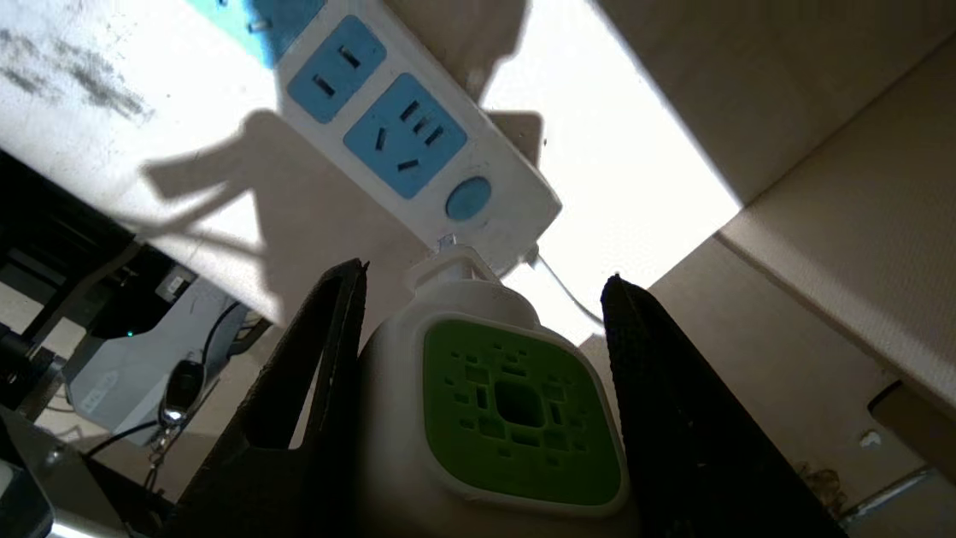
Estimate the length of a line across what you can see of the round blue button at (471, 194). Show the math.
Physical span ~ 2.1 cm
Endpoints: (449, 218), (486, 180)
Span in pixels = sqrt((486 - 449)**2 + (218 - 180)**2) = 53 px
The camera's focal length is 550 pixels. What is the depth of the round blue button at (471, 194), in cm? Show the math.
Depth = focal length * physical span / span in pixels = 550 * 2.1 / 53 = 21.8 cm
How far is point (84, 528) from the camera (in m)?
0.344
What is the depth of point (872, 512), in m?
1.850
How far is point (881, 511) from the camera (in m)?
1.854
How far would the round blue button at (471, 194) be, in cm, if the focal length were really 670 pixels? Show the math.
Depth = focal length * physical span / span in pixels = 670 * 2.1 / 53 = 26.5 cm
